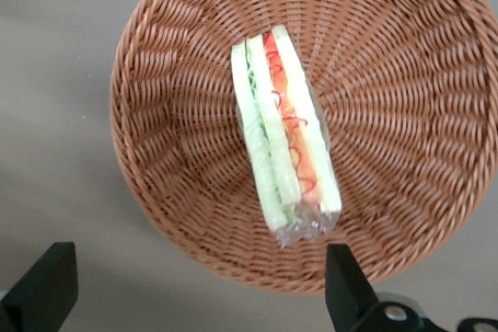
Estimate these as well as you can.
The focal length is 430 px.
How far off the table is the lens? 365 mm
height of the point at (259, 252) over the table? 35 mm
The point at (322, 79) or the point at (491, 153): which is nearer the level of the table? the point at (322, 79)
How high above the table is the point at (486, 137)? 57 mm
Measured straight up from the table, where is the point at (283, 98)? 75 mm
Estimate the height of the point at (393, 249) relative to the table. 50 mm
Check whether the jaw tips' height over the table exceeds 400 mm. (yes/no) no
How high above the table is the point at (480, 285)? 0 mm
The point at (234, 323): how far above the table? 0 mm
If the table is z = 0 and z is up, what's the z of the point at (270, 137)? 94 mm
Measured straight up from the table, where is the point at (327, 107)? 18 mm
